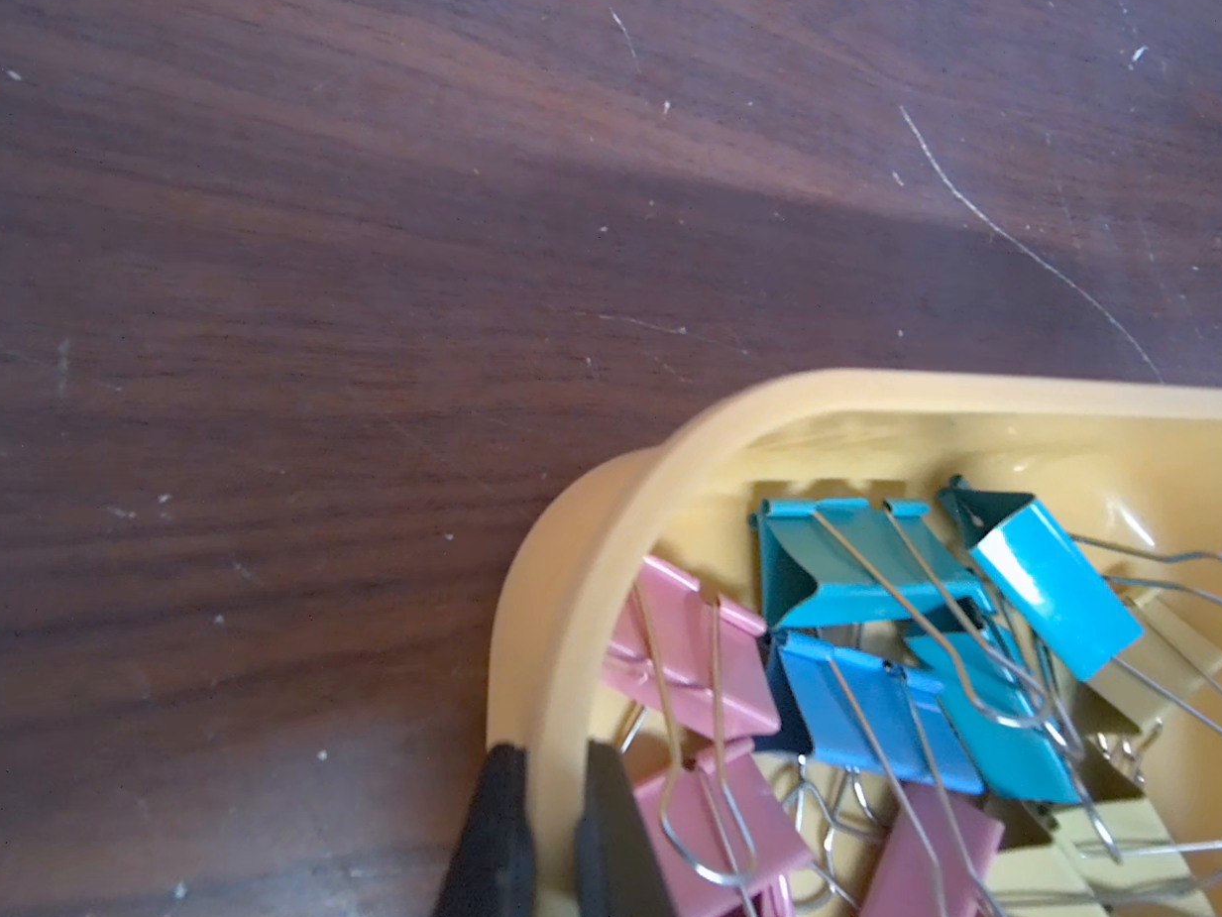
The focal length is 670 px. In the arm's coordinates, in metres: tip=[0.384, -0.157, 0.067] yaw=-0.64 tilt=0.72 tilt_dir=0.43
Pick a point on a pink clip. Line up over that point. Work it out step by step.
Pink clip: pixel (687, 618)
Going straight down, the gripper lands at: (459, 672)
Gap right in the picture ≈ 0.048 m
Gap up in the picture ≈ 0.009 m
Picture right, in the arm's axes = (cos(yaw), sin(yaw)) = (cos(-0.64), sin(-0.64)) = (0.802, -0.597)
Picture up, in the arm's axes = (-sin(yaw), cos(yaw)) = (0.597, 0.802)
Move = gap right × picture right + gap up × picture up = 0.048 × (0.802, -0.597) + 0.009 × (0.597, 0.802) = (0.044, -0.021) m
New position = tip + move = (0.384, -0.157) + (0.044, -0.021) = (0.428, -0.178) m
Distance to move = √(0.044² + (-0.021)²) = 0.049 m
Lined up already (within 0.02 m)? 0.049 ≥ 0.02, so no
